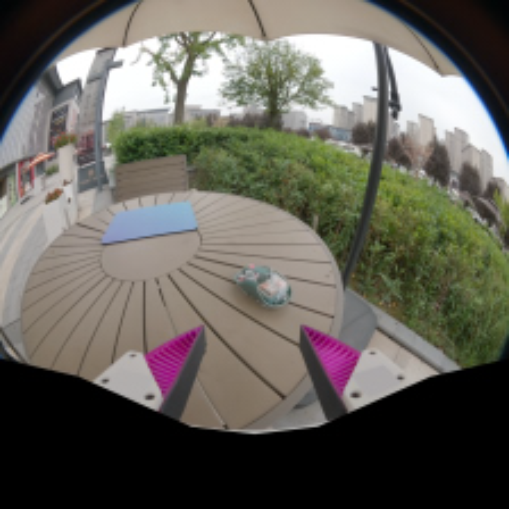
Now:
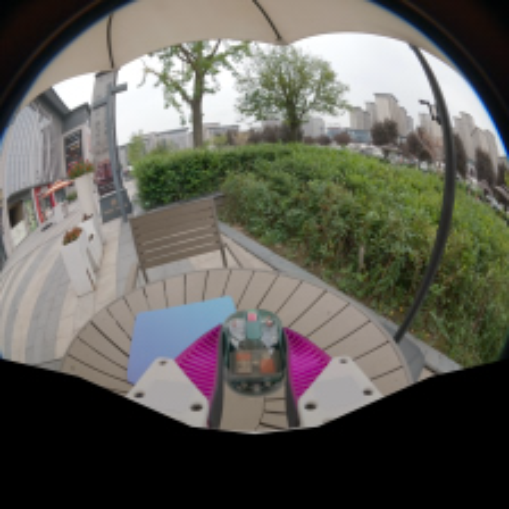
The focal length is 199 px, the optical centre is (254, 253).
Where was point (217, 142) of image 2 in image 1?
[196, 124]
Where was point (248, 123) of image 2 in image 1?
[229, 108]
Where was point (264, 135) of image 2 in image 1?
[243, 121]
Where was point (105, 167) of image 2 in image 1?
[88, 138]
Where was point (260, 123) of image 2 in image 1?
[240, 109]
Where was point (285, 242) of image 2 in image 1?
hidden
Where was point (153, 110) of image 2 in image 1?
[140, 87]
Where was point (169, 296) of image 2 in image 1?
[143, 204]
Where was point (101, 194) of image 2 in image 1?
[80, 164]
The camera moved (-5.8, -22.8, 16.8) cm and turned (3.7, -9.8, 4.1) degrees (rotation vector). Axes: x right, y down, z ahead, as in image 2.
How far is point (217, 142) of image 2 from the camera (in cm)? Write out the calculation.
Same point in image 1: (196, 124)
Lens distortion: too large to triangulate
Depth by eye: about 496.1 cm
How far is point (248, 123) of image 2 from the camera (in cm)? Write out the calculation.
Same point in image 1: (229, 108)
Lens distortion: too large to triangulate
Depth by eye: about 512.4 cm
